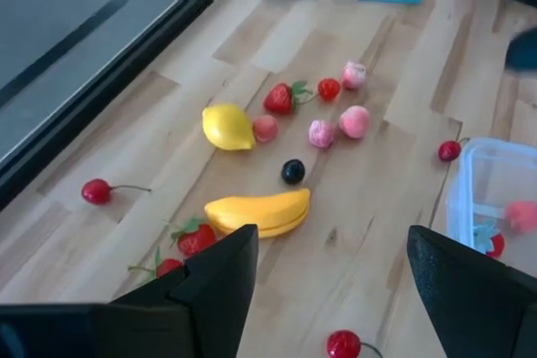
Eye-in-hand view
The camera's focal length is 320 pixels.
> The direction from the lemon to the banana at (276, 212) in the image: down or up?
down
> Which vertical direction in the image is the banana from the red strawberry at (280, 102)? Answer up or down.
down
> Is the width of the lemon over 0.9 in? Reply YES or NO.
YES
